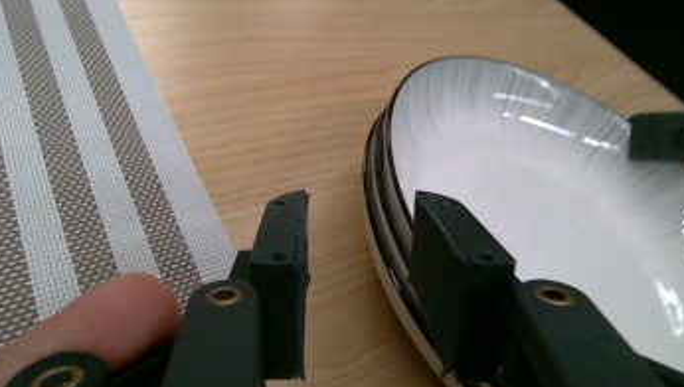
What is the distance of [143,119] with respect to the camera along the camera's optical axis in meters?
0.171

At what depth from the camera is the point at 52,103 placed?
0.523 ft

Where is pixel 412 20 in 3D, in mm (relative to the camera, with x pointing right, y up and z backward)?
(52, 129, -326)

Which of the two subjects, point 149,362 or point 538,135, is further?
point 538,135

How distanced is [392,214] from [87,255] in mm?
94

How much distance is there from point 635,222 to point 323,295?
16.9 cm

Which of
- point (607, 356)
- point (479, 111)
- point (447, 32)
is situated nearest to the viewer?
point (607, 356)

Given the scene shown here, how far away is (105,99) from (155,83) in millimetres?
24

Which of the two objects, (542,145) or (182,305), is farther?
(542,145)

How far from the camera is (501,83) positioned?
0.212 meters

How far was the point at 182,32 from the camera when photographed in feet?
0.710

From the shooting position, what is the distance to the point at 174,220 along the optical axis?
0.148m

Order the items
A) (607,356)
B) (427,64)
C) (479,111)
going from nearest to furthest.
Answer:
1. (607,356)
2. (427,64)
3. (479,111)

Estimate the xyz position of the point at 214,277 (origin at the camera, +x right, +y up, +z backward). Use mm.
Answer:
(-42, -28, -140)

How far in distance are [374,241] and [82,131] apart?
0.117 metres

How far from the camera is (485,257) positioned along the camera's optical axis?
7.6cm

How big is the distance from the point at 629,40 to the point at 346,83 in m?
0.482

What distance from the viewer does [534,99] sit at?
220mm

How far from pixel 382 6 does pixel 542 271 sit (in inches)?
8.83

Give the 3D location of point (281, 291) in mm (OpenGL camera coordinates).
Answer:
(-10, -17, -73)

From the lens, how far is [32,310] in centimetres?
11.4

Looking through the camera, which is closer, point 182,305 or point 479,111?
point 182,305

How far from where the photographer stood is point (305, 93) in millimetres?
222
